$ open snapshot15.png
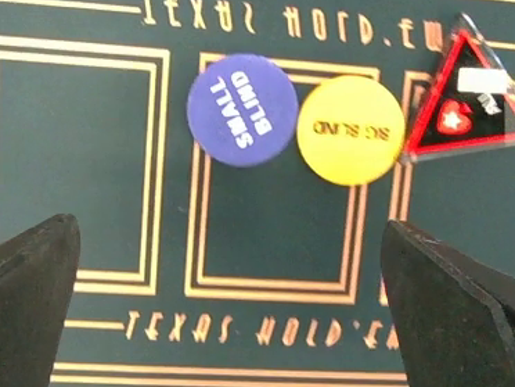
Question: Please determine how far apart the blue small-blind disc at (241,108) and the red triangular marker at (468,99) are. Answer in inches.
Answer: 3.9

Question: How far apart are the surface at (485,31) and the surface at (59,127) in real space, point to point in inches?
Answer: 7.6

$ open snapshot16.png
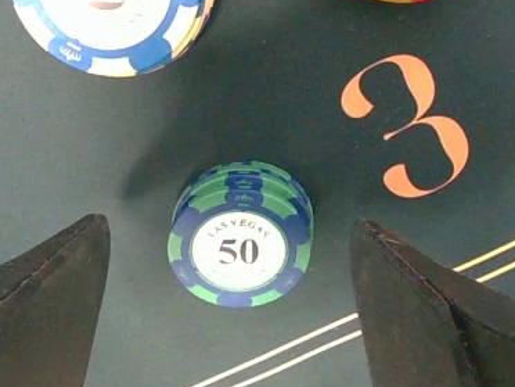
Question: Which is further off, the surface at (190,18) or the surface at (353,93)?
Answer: surface at (353,93)

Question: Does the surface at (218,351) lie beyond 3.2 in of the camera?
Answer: Yes

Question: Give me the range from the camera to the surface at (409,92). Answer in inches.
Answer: 5.7

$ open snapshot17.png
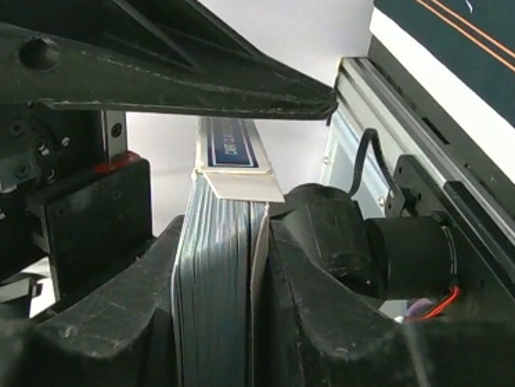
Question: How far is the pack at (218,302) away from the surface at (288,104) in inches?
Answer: 2.8

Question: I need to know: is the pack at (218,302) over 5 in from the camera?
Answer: No

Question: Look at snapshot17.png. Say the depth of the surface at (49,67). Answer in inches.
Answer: 5.4

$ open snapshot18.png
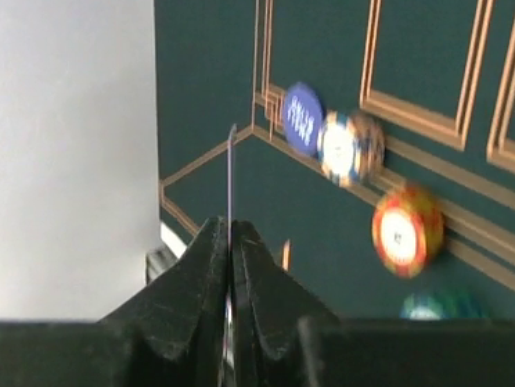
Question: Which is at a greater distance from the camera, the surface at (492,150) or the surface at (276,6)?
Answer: surface at (276,6)

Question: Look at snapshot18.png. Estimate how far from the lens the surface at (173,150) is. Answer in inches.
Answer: 24.0

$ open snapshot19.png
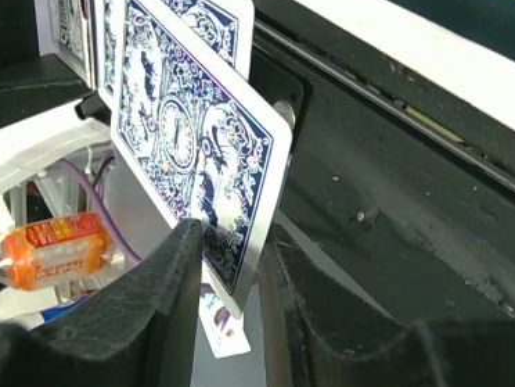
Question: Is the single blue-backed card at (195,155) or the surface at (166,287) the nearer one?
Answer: surface at (166,287)

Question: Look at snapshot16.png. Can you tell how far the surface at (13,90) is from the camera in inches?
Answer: 5.6

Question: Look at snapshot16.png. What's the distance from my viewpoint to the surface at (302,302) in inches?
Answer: 7.1

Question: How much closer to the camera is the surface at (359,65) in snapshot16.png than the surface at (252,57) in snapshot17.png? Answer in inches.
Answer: 0.9

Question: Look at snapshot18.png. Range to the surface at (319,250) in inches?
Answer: 16.0

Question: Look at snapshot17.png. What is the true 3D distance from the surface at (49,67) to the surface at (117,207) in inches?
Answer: 3.5

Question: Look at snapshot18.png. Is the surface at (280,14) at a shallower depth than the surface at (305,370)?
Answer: No

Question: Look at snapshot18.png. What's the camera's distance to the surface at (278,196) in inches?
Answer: 17.2

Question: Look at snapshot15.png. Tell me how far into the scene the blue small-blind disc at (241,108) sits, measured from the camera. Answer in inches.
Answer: 9.2

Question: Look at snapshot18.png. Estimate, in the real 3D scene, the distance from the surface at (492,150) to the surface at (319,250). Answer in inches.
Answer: 6.7

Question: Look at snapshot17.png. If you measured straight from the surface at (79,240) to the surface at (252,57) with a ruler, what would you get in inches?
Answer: 3.8

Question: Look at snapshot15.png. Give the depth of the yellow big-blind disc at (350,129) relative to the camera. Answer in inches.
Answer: 9.4

